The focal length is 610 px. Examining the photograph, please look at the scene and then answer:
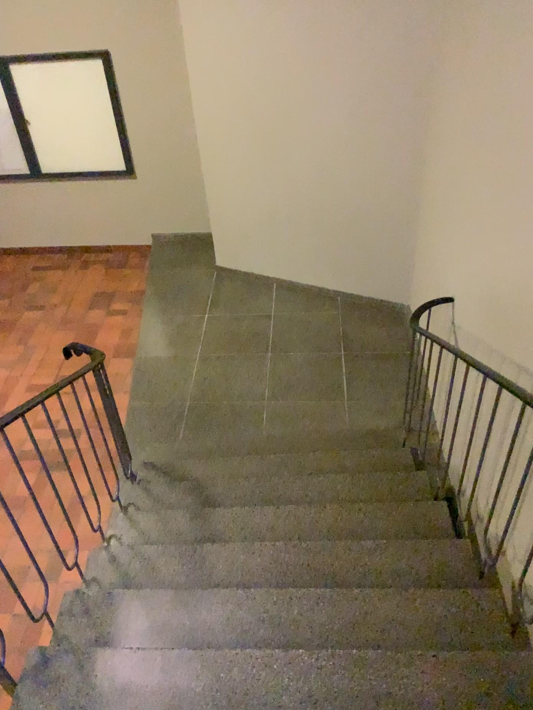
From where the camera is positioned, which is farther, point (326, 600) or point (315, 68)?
point (315, 68)

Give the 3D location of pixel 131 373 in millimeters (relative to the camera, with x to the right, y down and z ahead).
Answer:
(-1067, 145, 4815)

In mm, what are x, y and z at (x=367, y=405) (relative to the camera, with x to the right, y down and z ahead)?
(714, 355, 4345)

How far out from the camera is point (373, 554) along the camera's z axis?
2.58m

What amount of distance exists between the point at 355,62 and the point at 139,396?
2.82 m

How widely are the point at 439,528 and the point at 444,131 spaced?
2213 millimetres

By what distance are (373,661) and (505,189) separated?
6.14ft

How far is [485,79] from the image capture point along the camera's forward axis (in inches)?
108

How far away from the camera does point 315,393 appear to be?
451cm

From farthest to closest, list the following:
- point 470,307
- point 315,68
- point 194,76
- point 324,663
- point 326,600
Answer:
point 194,76
point 315,68
point 470,307
point 326,600
point 324,663

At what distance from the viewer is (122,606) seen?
228 centimetres

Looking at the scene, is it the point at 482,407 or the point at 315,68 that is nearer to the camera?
the point at 482,407

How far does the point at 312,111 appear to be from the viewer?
447cm

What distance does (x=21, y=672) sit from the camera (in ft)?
6.37

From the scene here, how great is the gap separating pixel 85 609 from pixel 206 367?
2.71 m

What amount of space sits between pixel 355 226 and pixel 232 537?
2.95 m

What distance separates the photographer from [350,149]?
4.52 meters

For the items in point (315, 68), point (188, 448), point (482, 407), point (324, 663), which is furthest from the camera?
point (315, 68)

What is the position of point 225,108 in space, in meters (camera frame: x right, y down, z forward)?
(-0.32, -1.94, 4.79)

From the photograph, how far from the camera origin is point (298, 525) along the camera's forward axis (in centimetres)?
289

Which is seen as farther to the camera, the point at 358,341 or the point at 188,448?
the point at 358,341

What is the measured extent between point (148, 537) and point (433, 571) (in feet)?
4.17

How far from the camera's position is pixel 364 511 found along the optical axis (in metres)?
2.98
